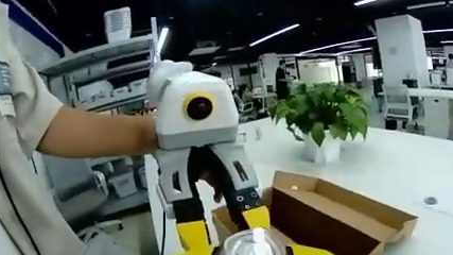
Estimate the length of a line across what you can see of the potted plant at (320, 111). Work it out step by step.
True span ~ 25.9 cm
Opposite edges: (297, 86), (347, 140)
Span in the image = sqrt((347 - 297)**2 + (140 - 86)**2) = 74 px
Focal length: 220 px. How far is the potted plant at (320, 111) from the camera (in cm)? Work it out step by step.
Depth = focal length * true span / span in the image = 220 * 25.9 / 74 = 77.0 cm
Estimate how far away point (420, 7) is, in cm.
324.1
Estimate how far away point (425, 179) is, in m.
0.526
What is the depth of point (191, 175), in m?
0.195
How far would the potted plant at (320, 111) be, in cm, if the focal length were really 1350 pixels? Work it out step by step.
Depth = focal length * true span / span in the image = 1350 * 25.9 / 74 = 472.5 cm
